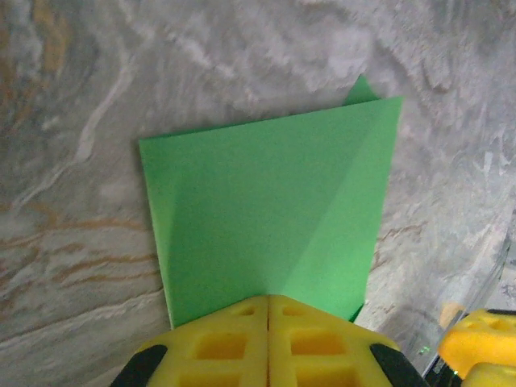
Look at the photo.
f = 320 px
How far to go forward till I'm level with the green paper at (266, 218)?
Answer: ~0.2 inches
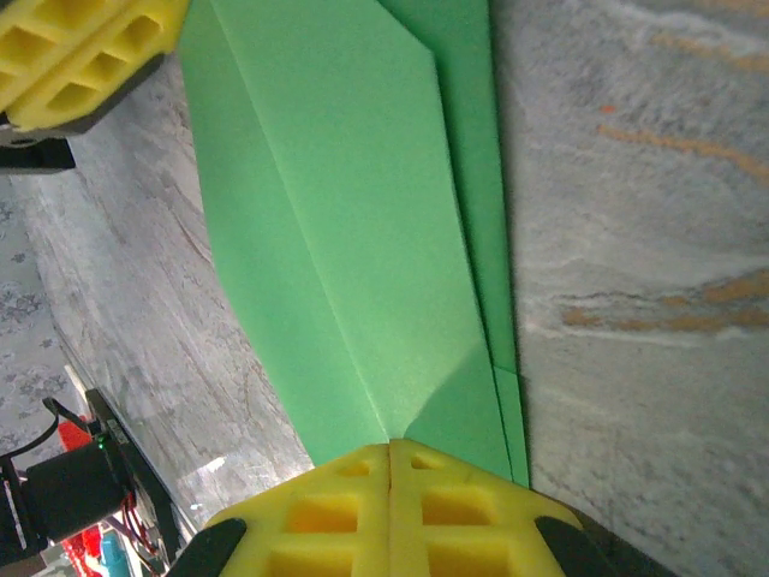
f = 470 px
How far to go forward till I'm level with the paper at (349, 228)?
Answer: ~0.3 inches
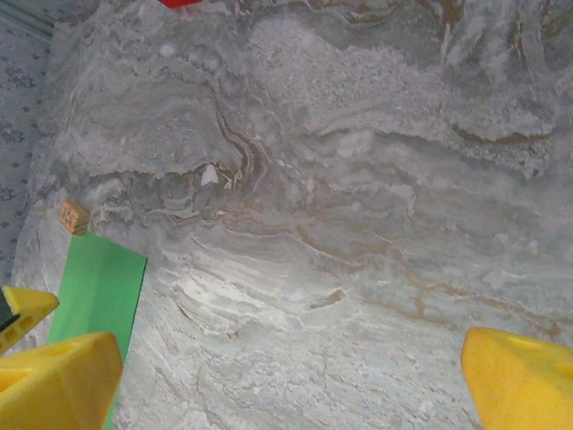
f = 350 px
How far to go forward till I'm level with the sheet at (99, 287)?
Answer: ~9.6 inches
